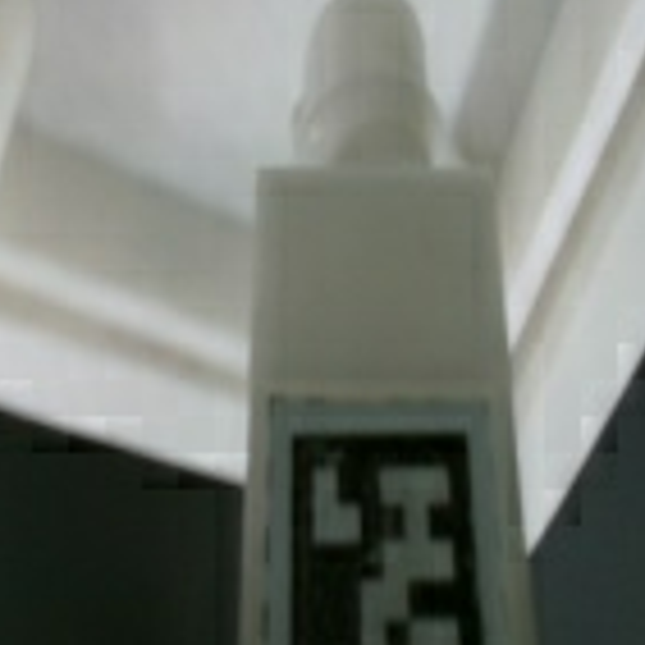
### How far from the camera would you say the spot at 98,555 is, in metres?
About 0.269 metres.

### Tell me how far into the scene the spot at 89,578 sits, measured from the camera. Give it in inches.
About 10.9 inches.

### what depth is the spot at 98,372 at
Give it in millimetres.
About 185 millimetres.

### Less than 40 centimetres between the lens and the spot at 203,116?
Yes.

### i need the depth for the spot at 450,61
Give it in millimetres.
About 176 millimetres.

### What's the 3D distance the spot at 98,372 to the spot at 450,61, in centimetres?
About 9.8 centimetres.

